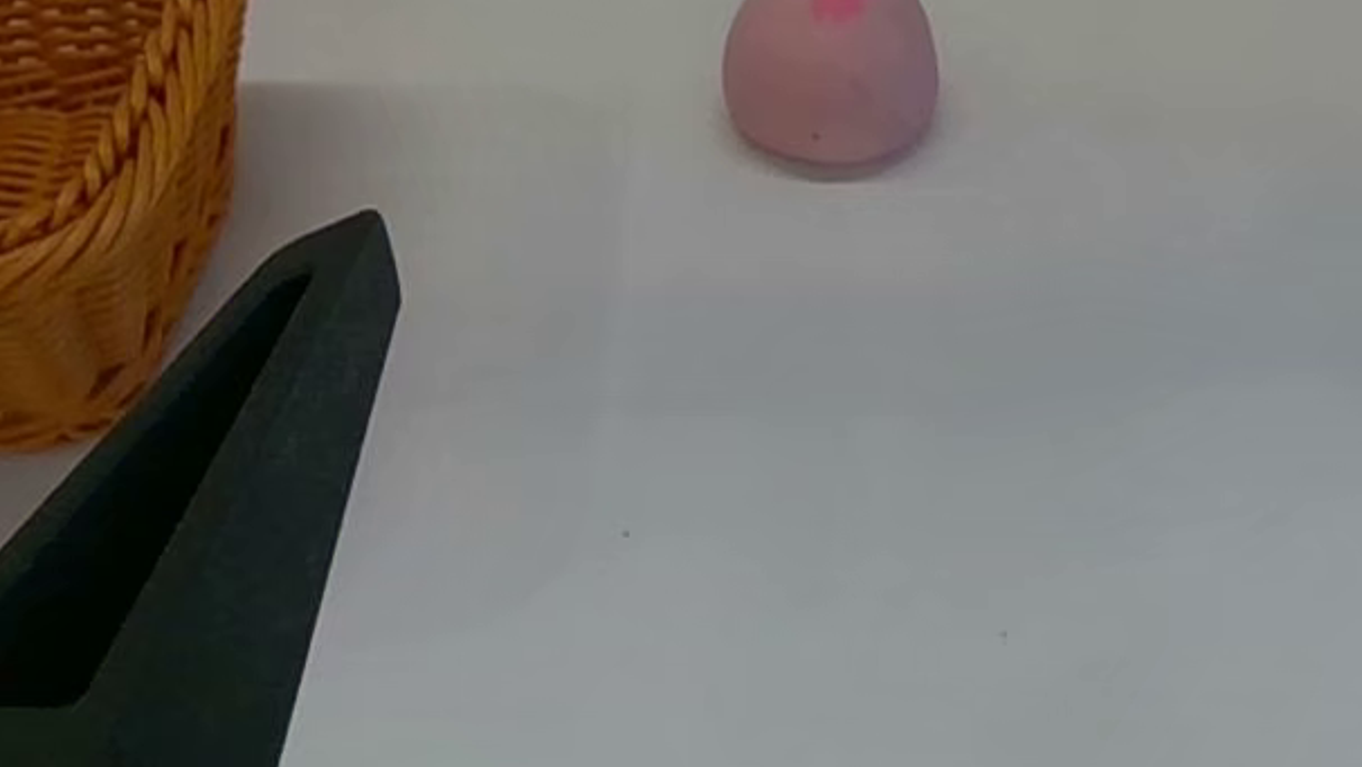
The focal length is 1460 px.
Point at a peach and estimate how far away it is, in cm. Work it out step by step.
Position in the image: (832, 61)
Opposite edges: (722, 62), (938, 62)
Apparent size = 938 − 722 = 216 px
Actual size ≈ 5.8 cm
Depth = focal length × actual size / apparent size = 1460 × 5.8 / 216 = 39.2 cm
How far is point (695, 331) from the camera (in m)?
0.353
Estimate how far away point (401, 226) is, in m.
0.382
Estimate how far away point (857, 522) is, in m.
0.310
